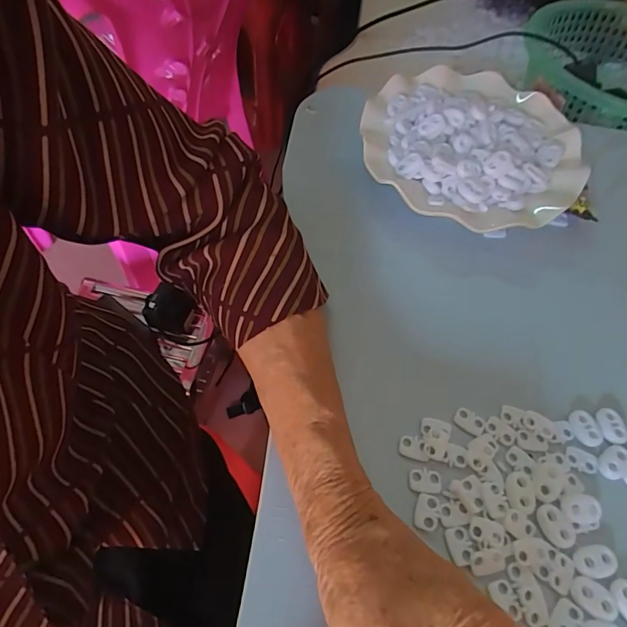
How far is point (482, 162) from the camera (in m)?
0.338
